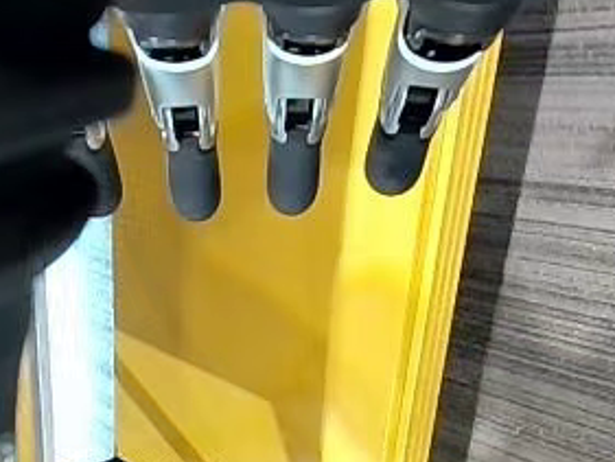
> Can you tell if point (491, 7) is closer to the camera than point (178, 268)?
yes
> How much further away from here is point (259, 279) than point (410, 401)?
How much farther point (259, 279) is than point (410, 401) from the camera: 95 mm.
> What is the distance between the camera and point (410, 97)?
Point (410, 97) appears at a camera distance of 143 mm.
> Could you estimate how far point (528, 368) is from the camera?
Point (528, 368) lies at roughly 651 mm from the camera.
> How far does point (233, 327) lie from the point of view of this shot?
From the viewpoint of this photo, point (233, 327) is 658 mm away.
